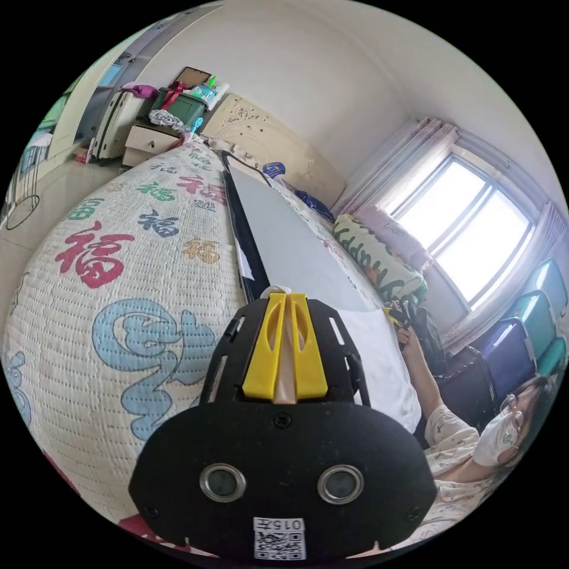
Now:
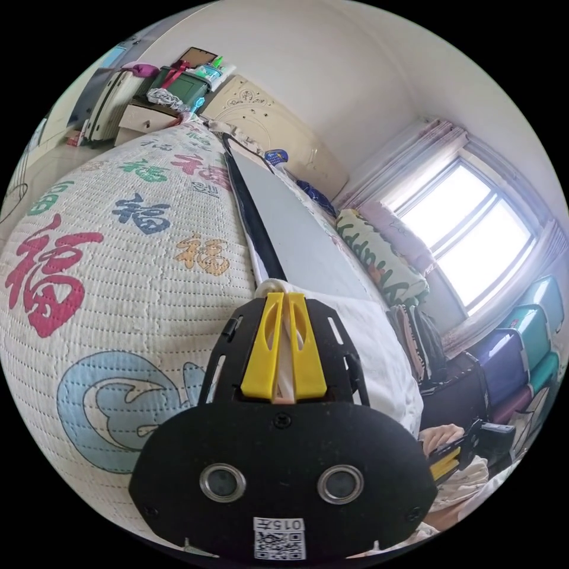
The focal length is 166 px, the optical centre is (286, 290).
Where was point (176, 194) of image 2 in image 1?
[183, 210]
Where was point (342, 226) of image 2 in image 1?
[339, 231]
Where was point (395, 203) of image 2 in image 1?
[391, 205]
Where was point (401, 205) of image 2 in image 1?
[398, 206]
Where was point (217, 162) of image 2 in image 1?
[215, 180]
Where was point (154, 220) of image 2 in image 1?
[167, 228]
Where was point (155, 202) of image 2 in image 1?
[167, 216]
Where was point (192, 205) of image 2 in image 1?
[195, 218]
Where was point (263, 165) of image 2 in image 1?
[261, 179]
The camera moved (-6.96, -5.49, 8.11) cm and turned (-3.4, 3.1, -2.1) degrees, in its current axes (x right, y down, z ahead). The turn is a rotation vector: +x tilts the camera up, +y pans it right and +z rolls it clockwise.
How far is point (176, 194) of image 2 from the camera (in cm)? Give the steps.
In image 1: (183, 210)
Lens distortion: too large to triangulate
Estimated depth ≈ 24.7 cm
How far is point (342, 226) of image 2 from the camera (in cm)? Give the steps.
In image 1: (339, 231)
Lens distortion: small
Without the rotation = (339, 231) rotated by (3.4, -3.1, 2.1) degrees = (333, 223)
Shift in x = 333 − 342 = -9 px, too small to triangulate
Estimated depth ≈ 153.7 cm
